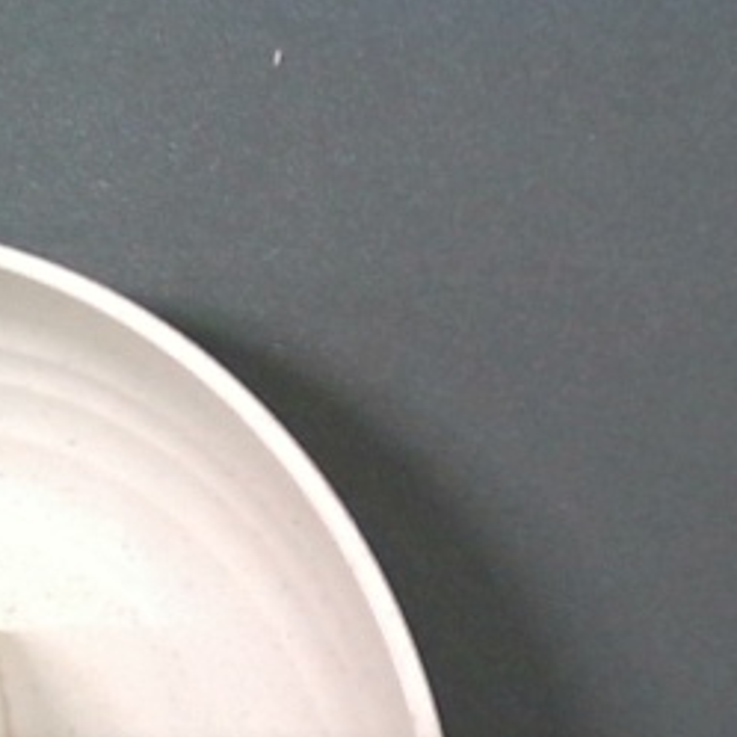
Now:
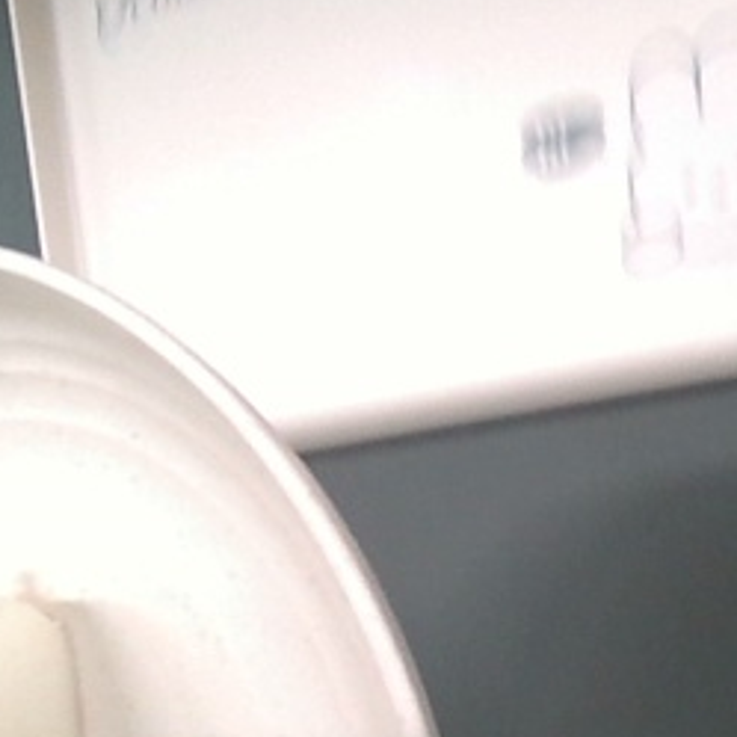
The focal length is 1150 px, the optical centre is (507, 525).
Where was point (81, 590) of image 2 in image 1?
moved
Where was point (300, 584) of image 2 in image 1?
moved
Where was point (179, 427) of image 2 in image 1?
moved
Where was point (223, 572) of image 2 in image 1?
moved
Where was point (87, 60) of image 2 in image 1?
out of view
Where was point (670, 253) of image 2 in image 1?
out of view
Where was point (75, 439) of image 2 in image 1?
moved
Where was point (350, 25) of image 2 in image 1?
out of view
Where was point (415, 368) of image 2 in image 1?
out of view
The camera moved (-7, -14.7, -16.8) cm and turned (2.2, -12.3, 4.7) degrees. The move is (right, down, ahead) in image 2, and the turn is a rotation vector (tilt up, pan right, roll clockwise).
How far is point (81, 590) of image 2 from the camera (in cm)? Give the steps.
In image 1: it moved, so can't triangulate
Estimated depth ≈ 19.6 cm
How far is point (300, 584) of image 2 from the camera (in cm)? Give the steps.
In image 1: it moved, so can't triangulate
Estimated depth ≈ 17.7 cm
